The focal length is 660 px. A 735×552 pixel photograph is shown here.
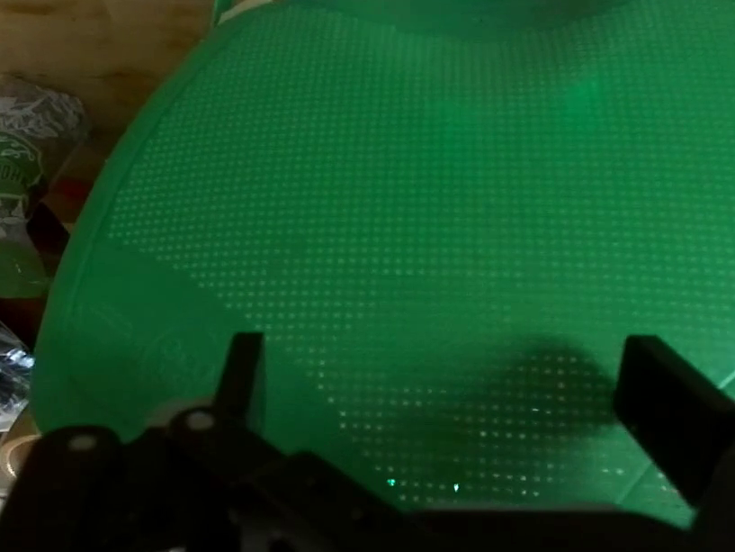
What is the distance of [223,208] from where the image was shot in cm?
19.8

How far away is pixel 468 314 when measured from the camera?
0.181 meters

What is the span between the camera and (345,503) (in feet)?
0.286

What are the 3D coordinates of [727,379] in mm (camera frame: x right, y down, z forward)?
(89, 26, 172)

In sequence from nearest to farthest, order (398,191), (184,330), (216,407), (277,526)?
1. (277,526)
2. (216,407)
3. (184,330)
4. (398,191)

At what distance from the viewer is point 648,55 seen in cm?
22.6

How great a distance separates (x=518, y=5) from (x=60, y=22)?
43.2 centimetres

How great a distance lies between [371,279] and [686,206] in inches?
3.64

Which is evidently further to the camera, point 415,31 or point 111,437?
point 415,31

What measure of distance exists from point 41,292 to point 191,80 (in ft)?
1.150

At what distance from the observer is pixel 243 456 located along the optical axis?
102 millimetres

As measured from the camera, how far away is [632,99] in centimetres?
21.7

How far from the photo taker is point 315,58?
0.754ft

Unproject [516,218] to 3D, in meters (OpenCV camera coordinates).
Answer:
(0.043, -0.017, 0.196)

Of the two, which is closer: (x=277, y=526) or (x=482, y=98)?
(x=277, y=526)

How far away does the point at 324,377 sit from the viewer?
17.4cm

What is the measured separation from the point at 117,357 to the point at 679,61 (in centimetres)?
19.9

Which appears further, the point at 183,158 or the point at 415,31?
the point at 415,31

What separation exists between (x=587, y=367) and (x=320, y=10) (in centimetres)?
16.0

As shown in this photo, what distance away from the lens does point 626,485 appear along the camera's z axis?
0.530ft

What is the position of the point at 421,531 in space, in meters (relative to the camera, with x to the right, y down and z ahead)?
(0.006, 0.031, 0.080)

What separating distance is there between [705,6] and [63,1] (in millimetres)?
473

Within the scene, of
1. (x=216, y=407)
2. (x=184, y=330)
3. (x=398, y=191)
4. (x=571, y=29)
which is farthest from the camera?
(x=571, y=29)
